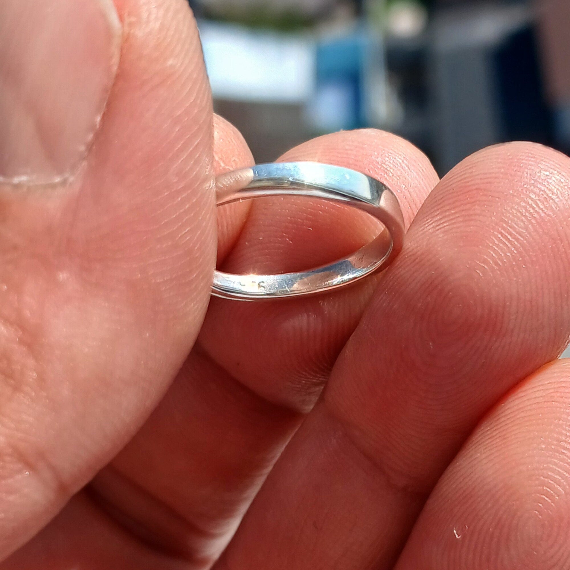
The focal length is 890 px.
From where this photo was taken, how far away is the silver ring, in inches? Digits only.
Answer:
3
